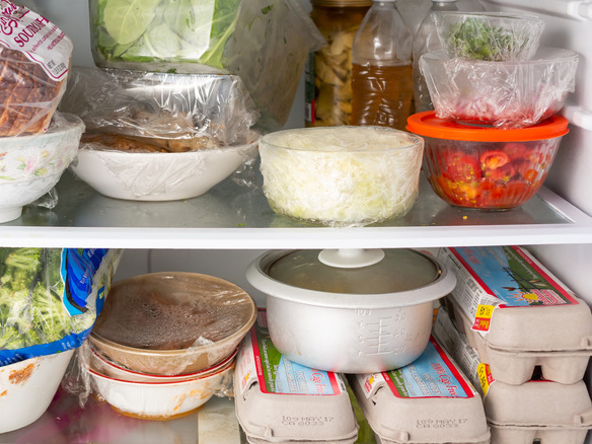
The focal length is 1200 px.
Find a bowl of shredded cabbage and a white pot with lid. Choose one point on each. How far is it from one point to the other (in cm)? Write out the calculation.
Bowl of shredded cabbage: at (341, 174), depth ≈ 111.4 cm
White pot with lid: at (350, 305), depth ≈ 118.2 cm
Gap in the image plane ≈ 12.8 cm
Depth gap = 118.2 - 111.4 = 6.8 cm
Straight-line distance = sqrt(gap in the image plane^2 + depth gap^2) = sqrt(12.8^2 + 6.8^2) = 14.5 cm
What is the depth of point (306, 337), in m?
1.22
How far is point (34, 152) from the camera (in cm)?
110.3
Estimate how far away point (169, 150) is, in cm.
119.7
